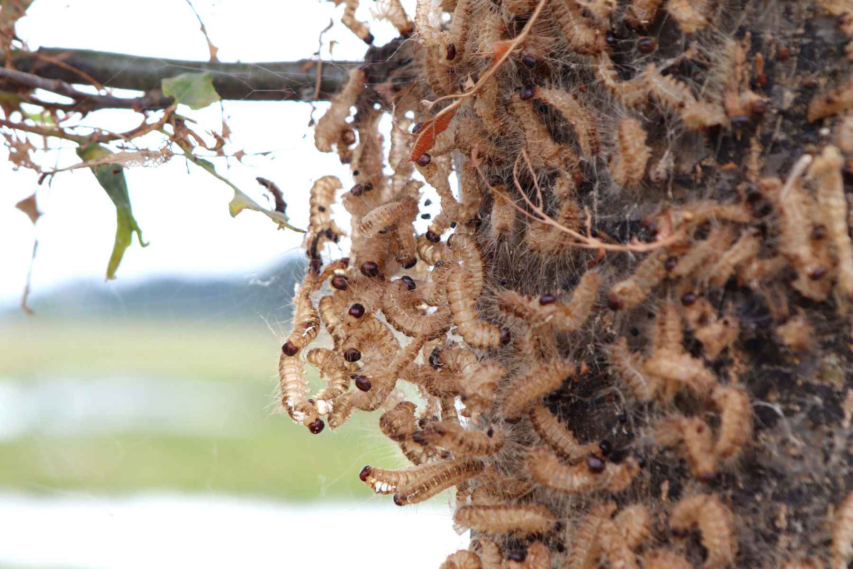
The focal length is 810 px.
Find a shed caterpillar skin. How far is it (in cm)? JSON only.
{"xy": [554, 308], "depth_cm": 16.3}
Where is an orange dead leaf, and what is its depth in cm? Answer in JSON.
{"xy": [430, 134], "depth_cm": 19.4}
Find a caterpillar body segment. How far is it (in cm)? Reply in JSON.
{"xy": [507, 518], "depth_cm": 16.4}
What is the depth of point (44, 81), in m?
0.22
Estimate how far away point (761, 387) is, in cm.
14.3
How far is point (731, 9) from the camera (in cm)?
15.0
